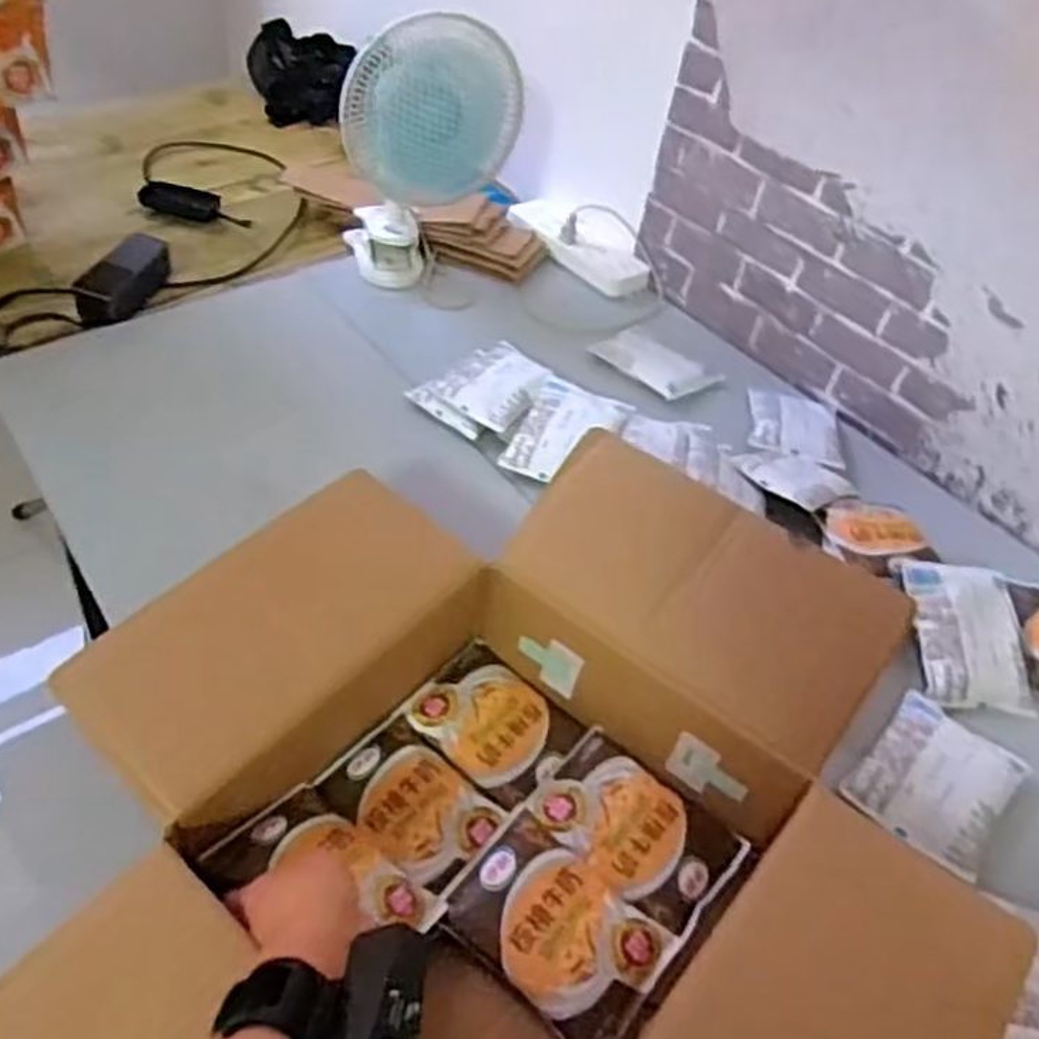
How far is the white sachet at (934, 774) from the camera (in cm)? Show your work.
Edge pixels: (841, 781), (979, 872)
Physical size ≈ 12.7 cm
Size in pixels = √((979 - 841)² + (872 - 781)²) = 165 px
Focal length ≈ 950 px
Distance from the camera = focal length · physical size / size in pixels = 950 · 12.7 / 165 = 73.1 cm
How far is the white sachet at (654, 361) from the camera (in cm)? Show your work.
Edge pixels: (588, 348), (720, 381)
Physical size ≈ 16.1 cm
Size in pixels = √((720 - 588)² + (381 - 348)²) = 136 px
Distance from the camera = focal length · physical size / size in pixels = 950 · 16.1 / 136 = 112.5 cm
